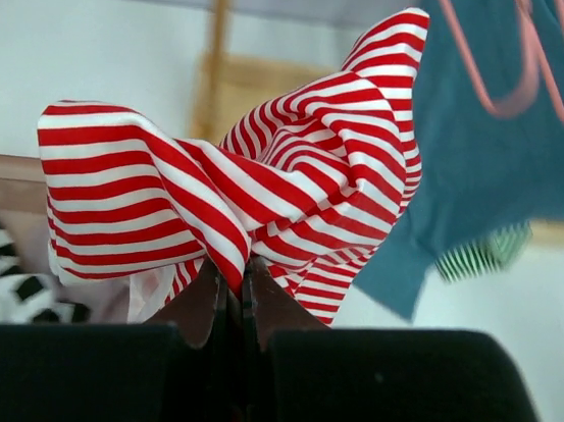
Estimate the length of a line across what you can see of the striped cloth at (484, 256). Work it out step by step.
Actual size ≈ 12.5 cm
Opposite edges: (442, 274), (529, 237)
Size in the image = sqrt((529 - 442)^2 + (274 - 237)^2) = 95 px
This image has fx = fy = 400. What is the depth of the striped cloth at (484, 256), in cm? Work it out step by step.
Distance = focal length * actual size / size in the image = 400 * 12.5 / 95 = 52.6 cm
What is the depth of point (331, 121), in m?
0.137
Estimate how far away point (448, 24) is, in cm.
42.1
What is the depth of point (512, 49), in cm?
36.7
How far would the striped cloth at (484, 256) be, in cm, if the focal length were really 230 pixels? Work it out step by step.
Distance = focal length * actual size / size in the image = 230 * 12.5 / 95 = 30.3 cm
